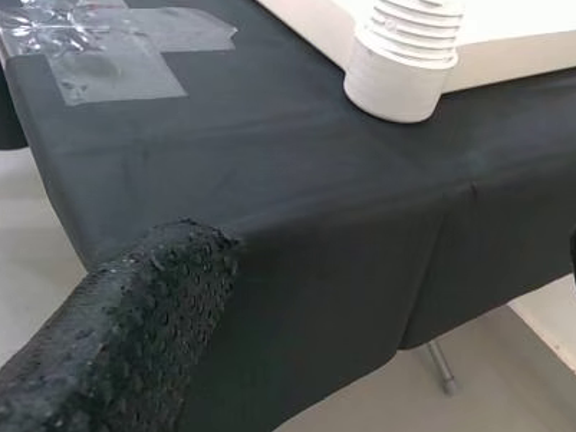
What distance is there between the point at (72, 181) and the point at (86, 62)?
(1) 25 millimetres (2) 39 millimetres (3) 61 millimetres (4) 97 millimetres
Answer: 4
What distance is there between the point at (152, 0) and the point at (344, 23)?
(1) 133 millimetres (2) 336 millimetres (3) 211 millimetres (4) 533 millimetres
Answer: 1
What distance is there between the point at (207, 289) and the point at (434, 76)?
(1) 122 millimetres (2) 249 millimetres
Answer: 2
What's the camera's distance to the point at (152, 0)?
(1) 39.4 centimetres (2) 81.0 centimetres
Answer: 1
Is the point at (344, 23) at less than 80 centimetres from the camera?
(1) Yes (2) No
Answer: 1
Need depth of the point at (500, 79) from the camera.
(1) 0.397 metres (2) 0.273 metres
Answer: 1
